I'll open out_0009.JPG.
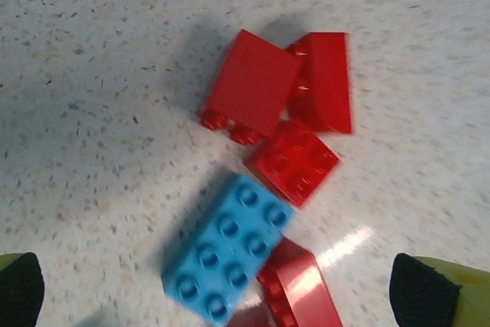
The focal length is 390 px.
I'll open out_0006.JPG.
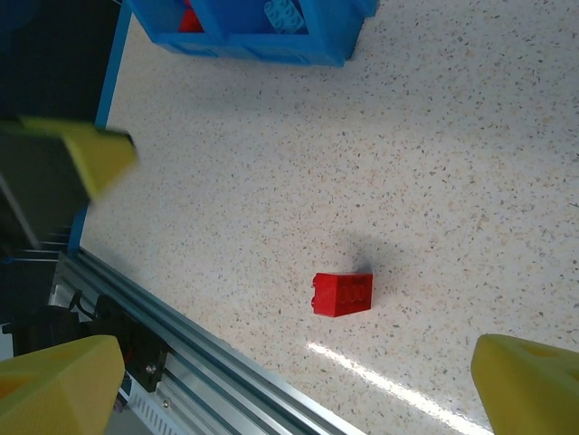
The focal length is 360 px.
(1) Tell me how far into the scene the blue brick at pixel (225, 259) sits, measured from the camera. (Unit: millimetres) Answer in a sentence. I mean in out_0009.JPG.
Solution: The distance between the lens and the blue brick at pixel (225, 259) is 176 mm.
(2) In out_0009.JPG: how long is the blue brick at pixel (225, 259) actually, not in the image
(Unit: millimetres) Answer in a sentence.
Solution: A ruler laid along the blue brick at pixel (225, 259) would read about 62 mm.
